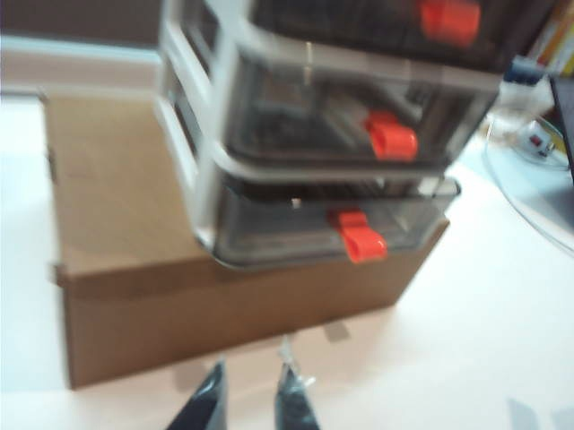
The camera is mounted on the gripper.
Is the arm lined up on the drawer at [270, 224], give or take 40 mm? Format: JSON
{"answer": true}

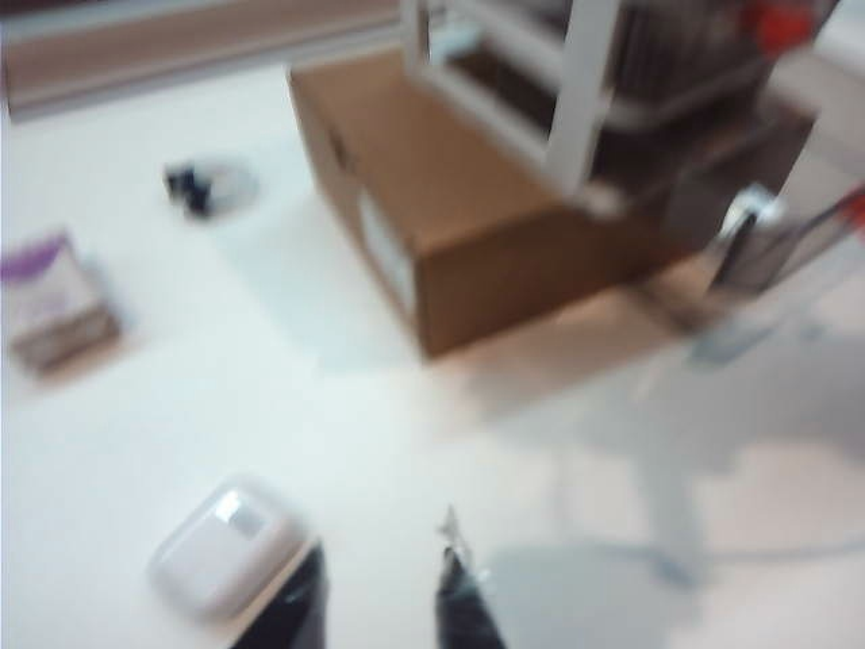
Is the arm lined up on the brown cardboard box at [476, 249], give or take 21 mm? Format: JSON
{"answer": false}

